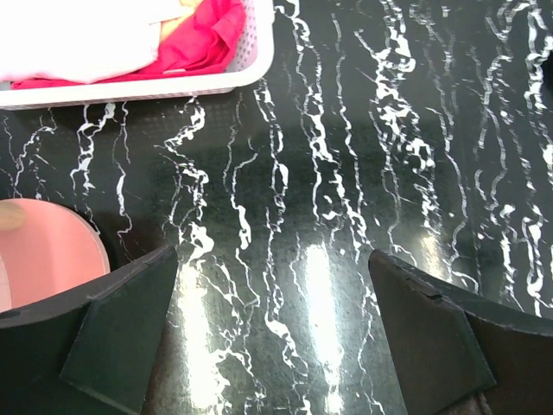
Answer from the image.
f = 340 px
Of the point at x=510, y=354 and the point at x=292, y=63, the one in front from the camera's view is the point at x=510, y=354.
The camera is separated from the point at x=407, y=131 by 0.441m.
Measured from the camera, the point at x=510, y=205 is 0.448m away.
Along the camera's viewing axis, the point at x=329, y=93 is 0.434m out.
